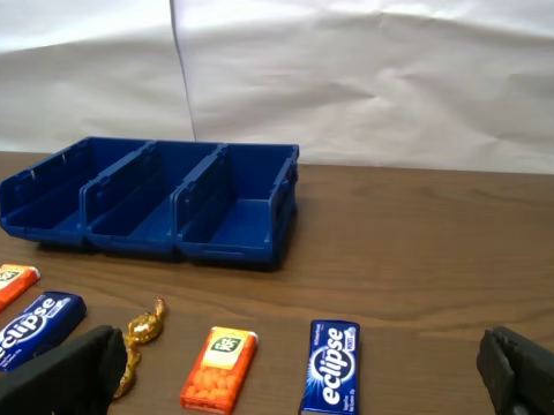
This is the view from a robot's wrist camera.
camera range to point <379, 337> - 30.7 cm
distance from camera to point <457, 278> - 36.3 cm
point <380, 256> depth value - 40.1 cm
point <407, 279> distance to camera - 36.6 cm
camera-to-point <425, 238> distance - 42.6 cm
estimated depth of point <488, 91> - 51.6 cm
